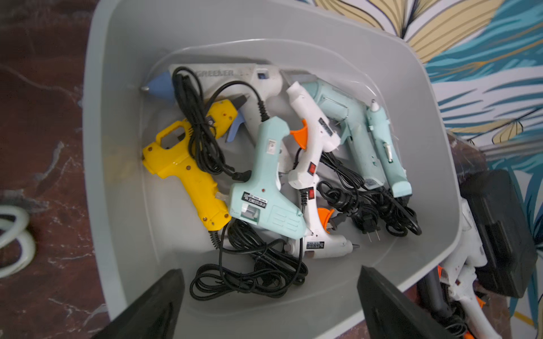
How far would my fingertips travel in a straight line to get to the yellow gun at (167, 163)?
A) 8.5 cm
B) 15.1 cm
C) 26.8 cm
B) 15.1 cm
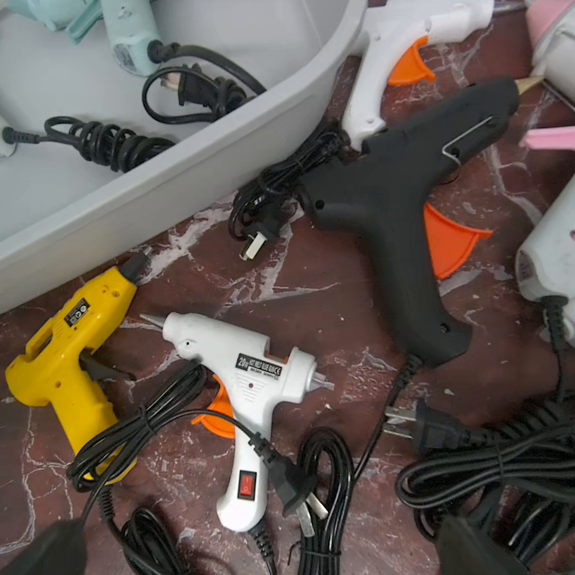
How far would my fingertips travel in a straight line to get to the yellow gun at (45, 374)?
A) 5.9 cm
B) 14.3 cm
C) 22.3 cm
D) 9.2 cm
C) 22.3 cm
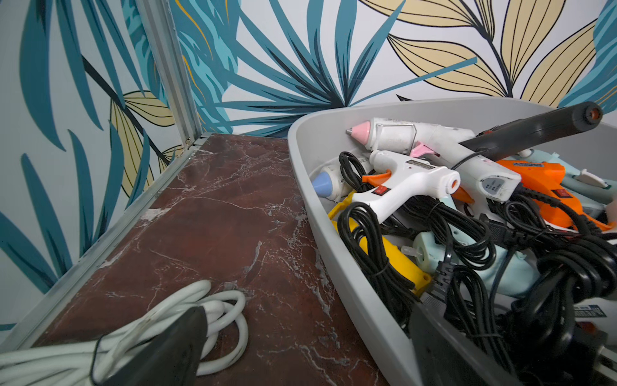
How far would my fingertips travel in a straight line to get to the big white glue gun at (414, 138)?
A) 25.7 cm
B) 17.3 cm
A) 25.7 cm
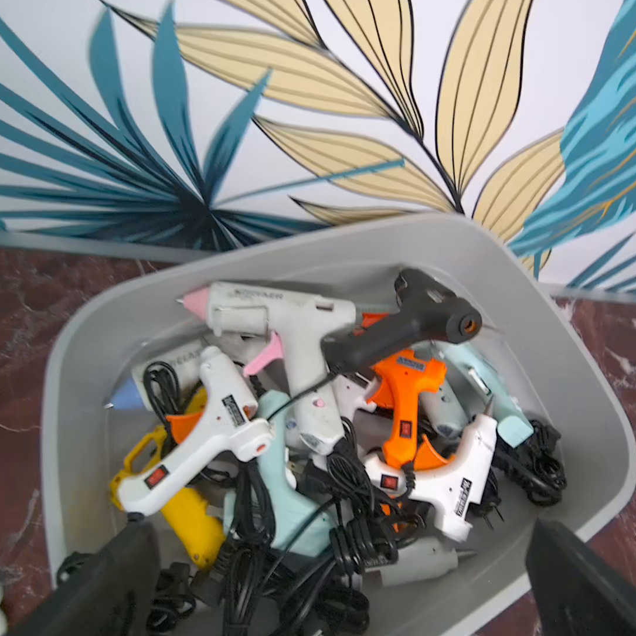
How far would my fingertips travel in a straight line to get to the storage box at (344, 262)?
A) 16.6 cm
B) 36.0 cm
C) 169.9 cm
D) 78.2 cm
B) 36.0 cm
